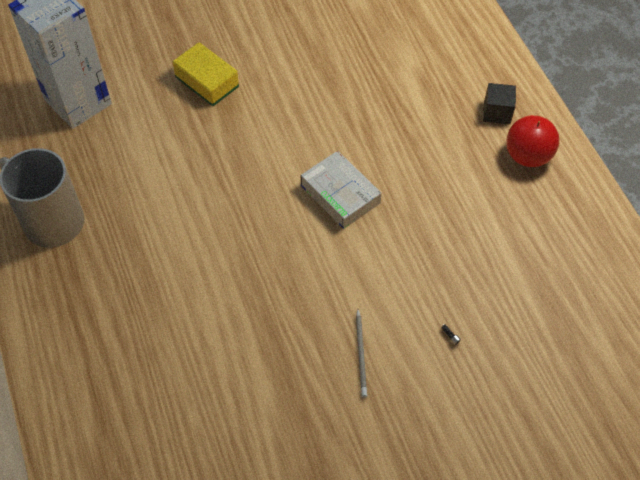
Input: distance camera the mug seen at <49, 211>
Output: roughly 119 cm
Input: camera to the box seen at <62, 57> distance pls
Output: roughly 125 cm
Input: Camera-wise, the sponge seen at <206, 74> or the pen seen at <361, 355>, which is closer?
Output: the pen
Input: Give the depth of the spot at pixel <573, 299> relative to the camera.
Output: roughly 122 cm
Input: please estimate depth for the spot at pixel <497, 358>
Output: roughly 117 cm
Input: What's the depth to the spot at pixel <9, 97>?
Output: roughly 139 cm
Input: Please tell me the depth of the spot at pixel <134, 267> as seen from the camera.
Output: roughly 124 cm
